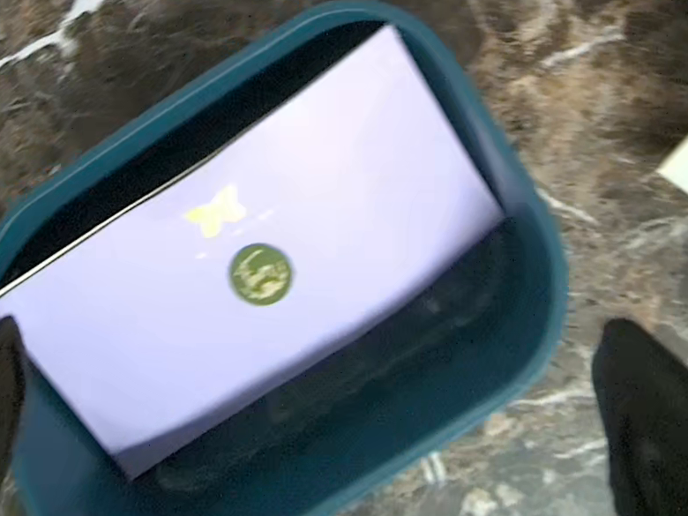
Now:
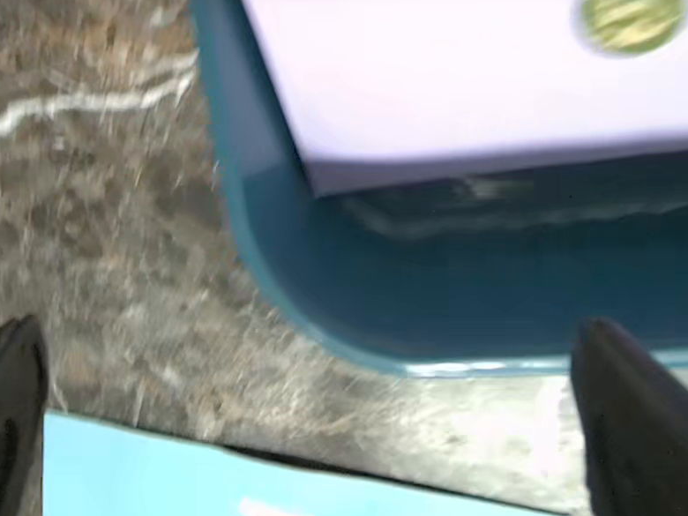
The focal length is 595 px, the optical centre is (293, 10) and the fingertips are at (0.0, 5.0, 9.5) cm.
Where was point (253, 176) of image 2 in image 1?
[78, 485]
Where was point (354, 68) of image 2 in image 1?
[121, 374]
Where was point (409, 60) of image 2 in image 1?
[153, 354]
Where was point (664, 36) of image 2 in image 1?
[288, 281]
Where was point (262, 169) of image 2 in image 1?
[83, 476]
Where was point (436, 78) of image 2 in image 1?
[175, 359]
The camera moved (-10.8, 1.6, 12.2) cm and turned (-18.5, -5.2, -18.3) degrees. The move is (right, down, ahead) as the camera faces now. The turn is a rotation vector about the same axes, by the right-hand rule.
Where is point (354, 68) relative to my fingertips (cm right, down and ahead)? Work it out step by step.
Same point in image 1: (121, 374)
Lens distortion: small
With the camera's turn undone = (121, 374) rotated by (18.5, 5.2, 18.3) degrees = (131, 92)
Shift in x = 131 - 354 = -223 px
Pixels from centre = 131 - 293 = -162 px
Depth = (focal length · move right - pixels from centre · move ahead) / shift = (595 · (-10.8) - (-162) · 12.2) / (-223) = (-6426 - (-1976.4)) / (-223) = -4449.6 / (-223) = 20.0 cm
Right of the camera ≈ 2.0 cm
Down from the camera ≈ 1.8 cm
Offset = (right, down, depth) - fingertips = (2.0, 1.8, 20.0) - (0.0, 5.0, 9.5) = (2.0, -3.2, 10.5) cm
Between the fingers? no
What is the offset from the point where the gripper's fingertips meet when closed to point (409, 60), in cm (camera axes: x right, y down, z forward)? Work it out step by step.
Same point in image 1: (153, 354)
Lens distortion: small
With the camera's turn undone = (153, 354) rotated by (18.5, 5.2, 18.3) degrees = (161, 86)
Shift in x = 161 - 409 = -248 px
Pixels from centre = 161 - 293 = -132 px
Depth = (focal length · move right - pixels from centre · move ahead) / shift = (595 · (-10.8) - (-132) · 12.2) / (-248) = (-6426 - (-1610.4)) / (-248) = -4815.6 / (-248) = 19.4 cm
Right of the camera = (x - centre x) · depth / focal length = (409 - 293) · 19.4 / 595 = 3.8 cm
Down from the camera = (y - centre y) · depth / focal length = (60 - 10) · 19.4 / 595 = 1.6 cm
Offset = (right, down, depth) - fingertips = (3.8, 1.6, 19.4) - (0.0, 5.0, 9.5) = (3.8, -3.4, 9.9) cm
Between the fingers? no
